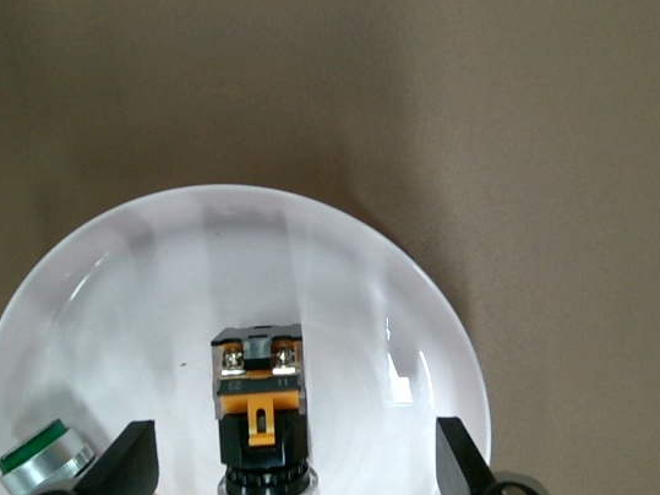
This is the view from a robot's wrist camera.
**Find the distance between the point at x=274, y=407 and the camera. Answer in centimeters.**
About 15.0 centimeters from the camera.

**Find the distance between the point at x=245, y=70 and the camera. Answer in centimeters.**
About 17.2 centimeters from the camera.

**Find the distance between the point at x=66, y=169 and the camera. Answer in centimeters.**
About 17.7 centimeters from the camera.

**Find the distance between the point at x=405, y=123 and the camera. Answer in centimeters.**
About 17.3 centimeters from the camera.

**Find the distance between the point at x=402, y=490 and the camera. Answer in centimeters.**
About 18.4 centimeters from the camera.

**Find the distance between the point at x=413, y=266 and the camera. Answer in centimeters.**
About 16.1 centimeters from the camera.

